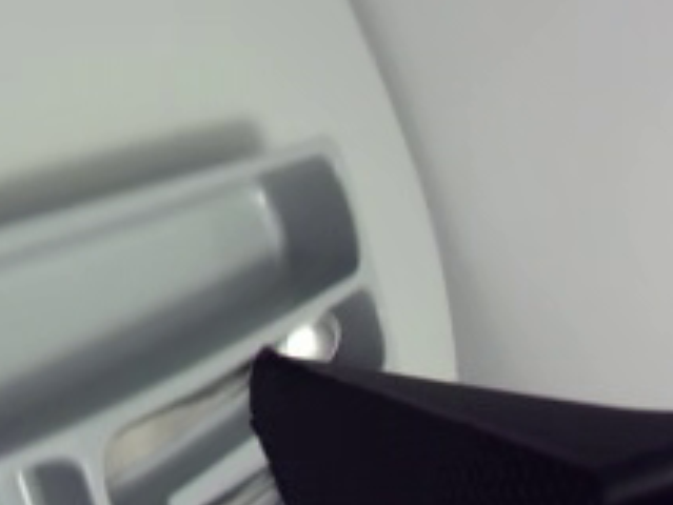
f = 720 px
Out of the spot at (510,86) and the spot at (102,134), which is closer in? Format: JSON
=> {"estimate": "spot at (102,134)"}
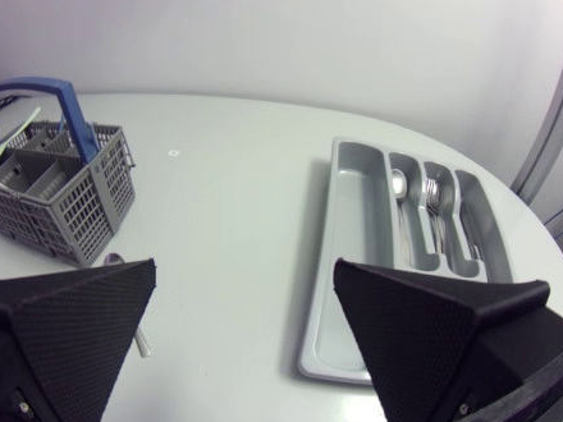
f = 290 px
Out of the spot at (396,62) and the spot at (23,82), which is closer in? Format: JSON
=> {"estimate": "spot at (23,82)"}
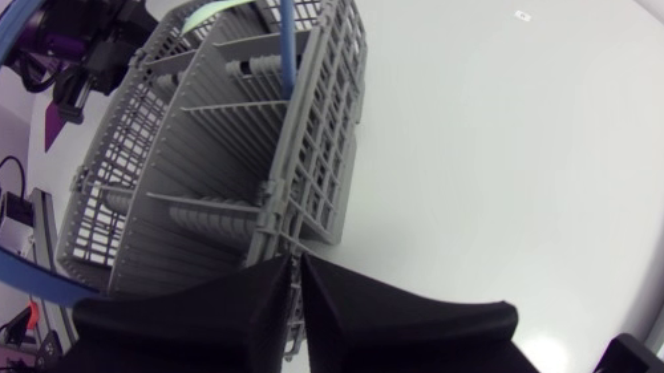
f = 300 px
Out of the spot at (533,250) and the spot at (120,49), which is closer in? Format: JSON
=> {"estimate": "spot at (533,250)"}
